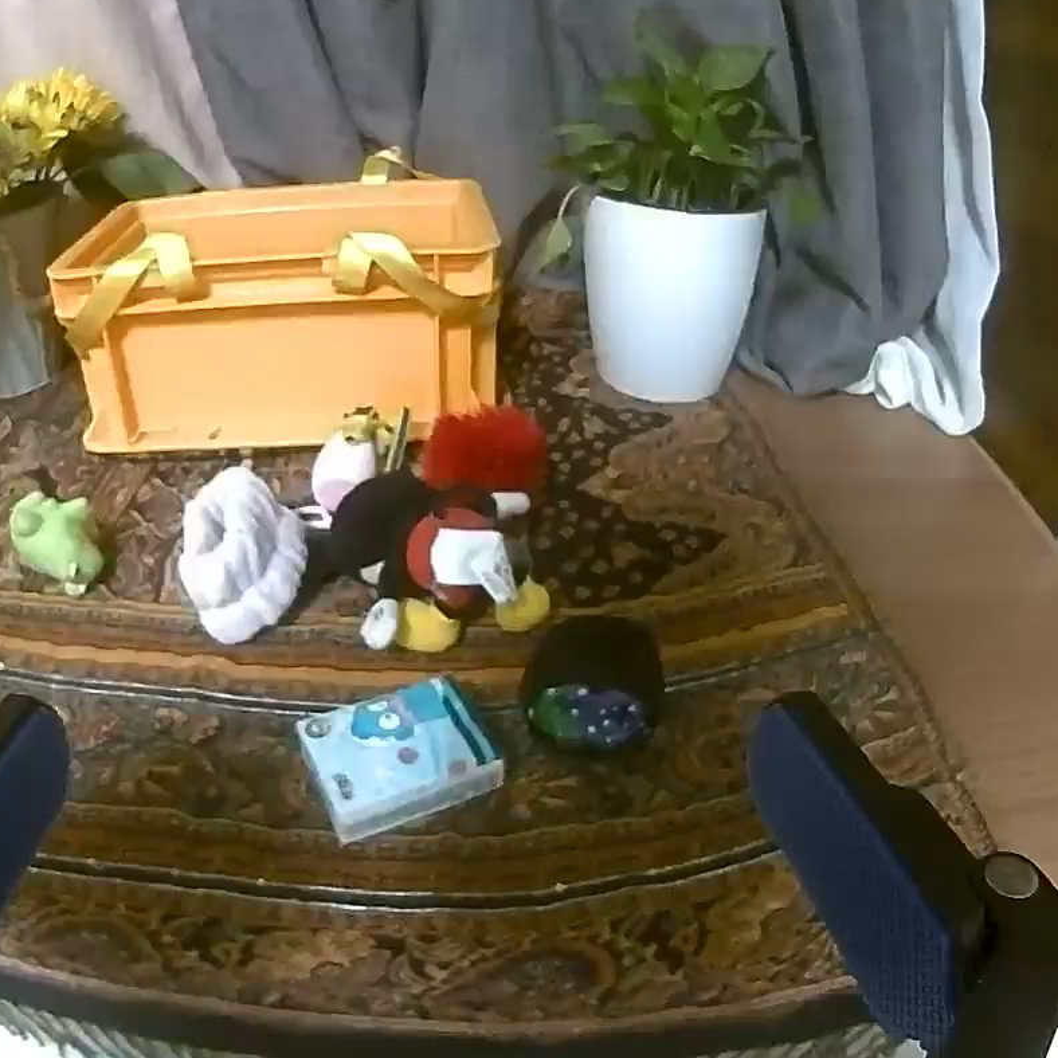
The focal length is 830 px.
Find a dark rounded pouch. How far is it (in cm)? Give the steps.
Position in the image: (592, 685)
Endpoints: (521, 684), (665, 684)
Span in pixels = 665 - 521 = 144 px
Physical span: about 5.9 cm
Distance from the camera = focal length * physical span / span in pixels = 830 * 5.9 / 144 = 34.0 cm
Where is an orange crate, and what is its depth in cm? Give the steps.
Position in the image: (290, 325)
Endpoints: (67, 330), (499, 304)
Span in pixels = sqrt((499 - 67)^2 + (330 - 304)^2) = 433 px
Physical span: about 28.3 cm
Distance from the camera = focal length * physical span / span in pixels = 830 * 28.3 / 433 = 54.2 cm
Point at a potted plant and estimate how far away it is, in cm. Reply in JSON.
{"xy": [680, 204], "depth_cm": 56.4}
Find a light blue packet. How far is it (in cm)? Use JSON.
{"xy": [404, 755], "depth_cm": 31.5}
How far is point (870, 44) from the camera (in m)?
0.47
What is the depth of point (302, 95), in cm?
66.7
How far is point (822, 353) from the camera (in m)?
0.60
